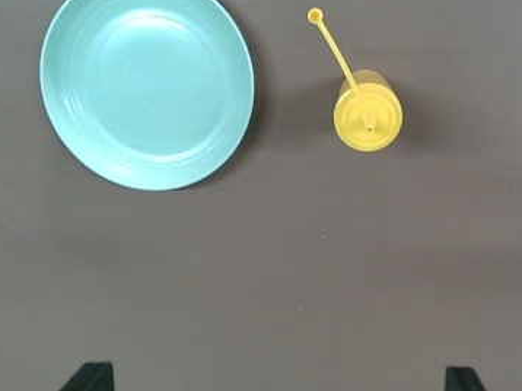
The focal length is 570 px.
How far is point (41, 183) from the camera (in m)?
0.568
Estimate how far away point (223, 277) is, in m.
0.581
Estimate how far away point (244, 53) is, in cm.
50.0
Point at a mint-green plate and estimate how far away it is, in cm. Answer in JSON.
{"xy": [145, 64], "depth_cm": 52.8}
